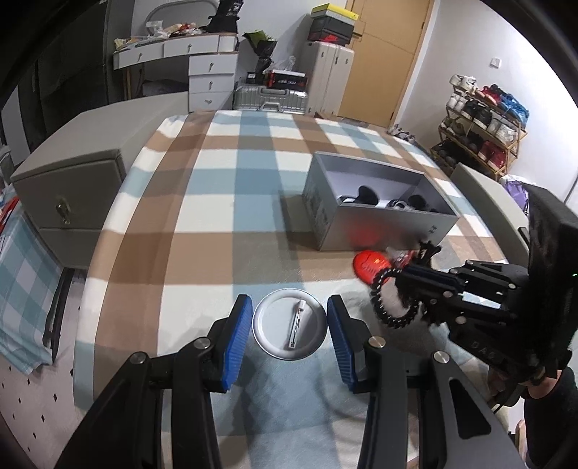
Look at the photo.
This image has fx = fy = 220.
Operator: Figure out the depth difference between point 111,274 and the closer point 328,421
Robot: 4 centimetres farther.
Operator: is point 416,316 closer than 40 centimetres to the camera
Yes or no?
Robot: Yes
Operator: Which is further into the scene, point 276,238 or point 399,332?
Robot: Point 276,238 is further away.
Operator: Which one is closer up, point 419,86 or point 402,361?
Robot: Point 402,361 is closer to the camera.
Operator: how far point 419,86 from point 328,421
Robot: They're about 274 centimetres apart.
